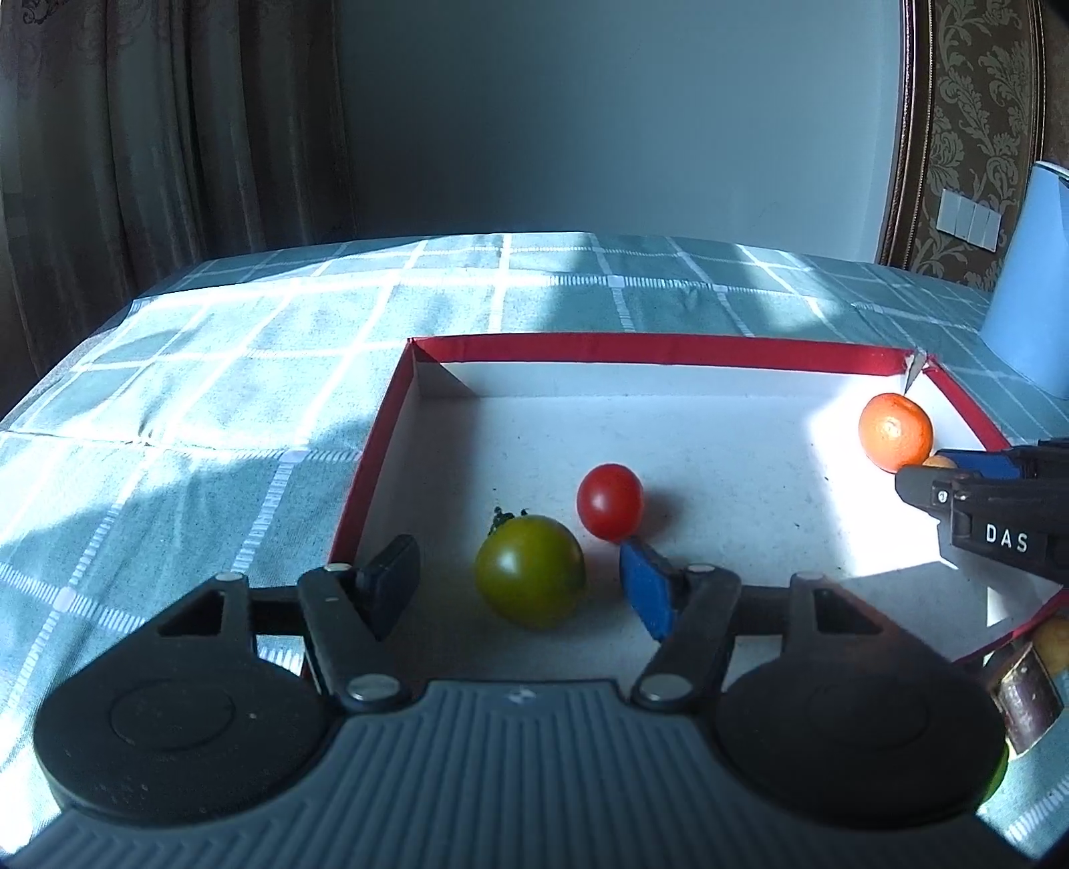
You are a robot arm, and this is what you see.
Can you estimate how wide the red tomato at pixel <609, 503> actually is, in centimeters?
roughly 2.6cm
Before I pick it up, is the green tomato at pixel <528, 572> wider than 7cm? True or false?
false
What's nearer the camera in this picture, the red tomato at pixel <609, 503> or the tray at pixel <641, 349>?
the red tomato
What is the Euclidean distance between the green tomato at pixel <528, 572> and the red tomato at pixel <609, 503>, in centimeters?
roughly 5.1cm
